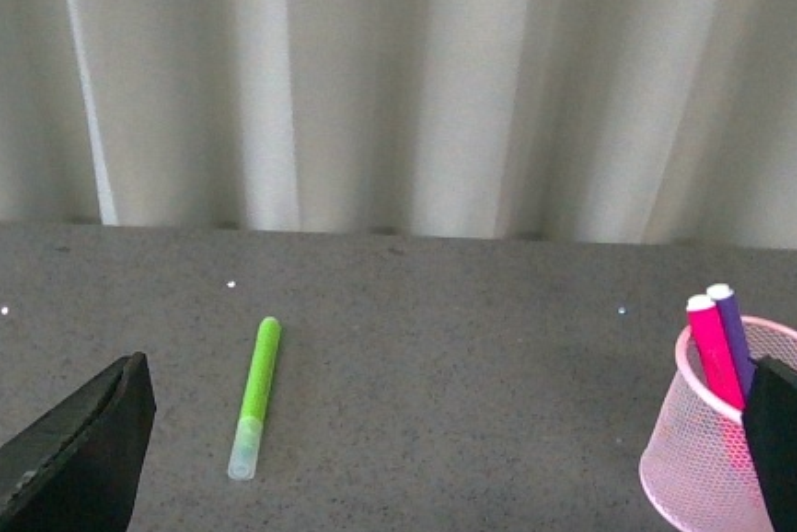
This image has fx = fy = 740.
**sideways move needed to align with the purple pen located at (720, 293), in metres? Round it. Digits only. Positive means left.**
-0.16

**depth from camera for the purple pen located at (720, 293)
I need it in metres. Round it. Digits only.**
0.36

